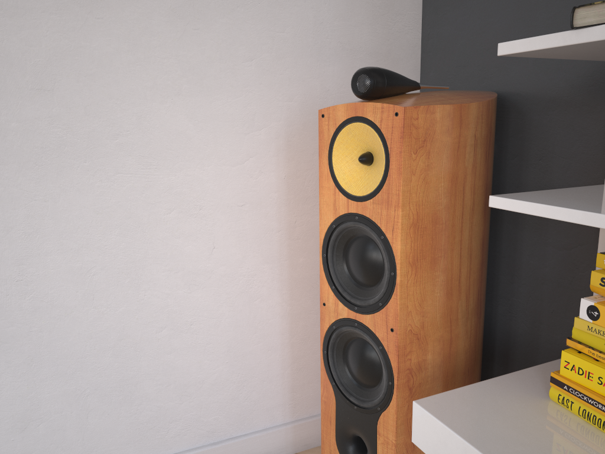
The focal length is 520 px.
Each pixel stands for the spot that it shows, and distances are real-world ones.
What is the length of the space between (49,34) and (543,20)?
1.07 metres

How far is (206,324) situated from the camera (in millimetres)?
1400

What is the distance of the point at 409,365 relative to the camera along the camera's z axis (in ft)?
3.55

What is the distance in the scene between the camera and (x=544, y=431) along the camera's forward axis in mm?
821

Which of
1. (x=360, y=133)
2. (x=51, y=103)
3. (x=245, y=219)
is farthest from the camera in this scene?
(x=245, y=219)

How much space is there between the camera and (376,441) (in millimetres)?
1150

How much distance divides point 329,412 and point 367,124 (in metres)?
0.69

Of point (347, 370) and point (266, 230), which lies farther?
point (266, 230)

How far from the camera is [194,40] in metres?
1.26

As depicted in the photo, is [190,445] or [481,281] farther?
[190,445]

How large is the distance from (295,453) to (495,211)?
917 millimetres

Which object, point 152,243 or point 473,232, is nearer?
point 473,232

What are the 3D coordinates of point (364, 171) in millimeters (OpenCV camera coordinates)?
(130, -116, 1100)

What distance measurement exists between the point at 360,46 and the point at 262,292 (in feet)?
2.41

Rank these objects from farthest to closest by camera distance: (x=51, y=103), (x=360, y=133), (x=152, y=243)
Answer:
(x=152, y=243), (x=51, y=103), (x=360, y=133)

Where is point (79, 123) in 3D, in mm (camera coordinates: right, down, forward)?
(-504, -234, 1185)

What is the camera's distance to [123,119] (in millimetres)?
1222

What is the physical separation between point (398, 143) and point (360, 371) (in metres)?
0.51

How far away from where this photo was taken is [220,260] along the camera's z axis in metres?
1.38

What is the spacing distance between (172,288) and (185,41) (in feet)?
2.00

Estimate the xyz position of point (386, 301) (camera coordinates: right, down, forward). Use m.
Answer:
(0.17, 0.15, 1.07)

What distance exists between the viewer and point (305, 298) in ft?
4.97

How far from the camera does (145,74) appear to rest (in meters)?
1.23
